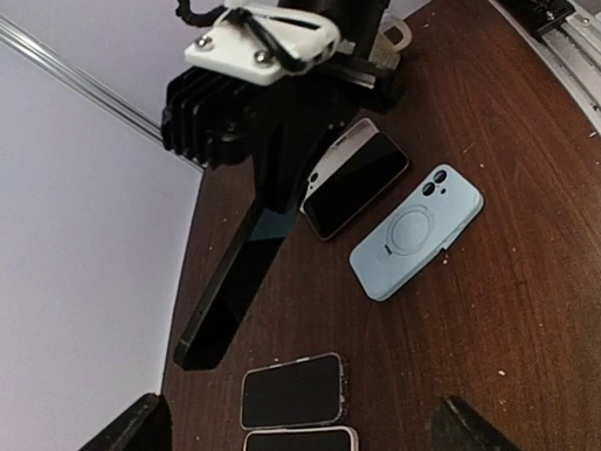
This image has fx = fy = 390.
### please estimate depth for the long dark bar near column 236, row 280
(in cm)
20 centimetres

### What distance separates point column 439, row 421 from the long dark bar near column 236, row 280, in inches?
5 inches

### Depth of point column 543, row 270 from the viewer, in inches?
11 inches

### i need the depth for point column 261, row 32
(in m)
0.12 metres

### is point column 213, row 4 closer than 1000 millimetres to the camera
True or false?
True

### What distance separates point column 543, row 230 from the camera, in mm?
294 millimetres

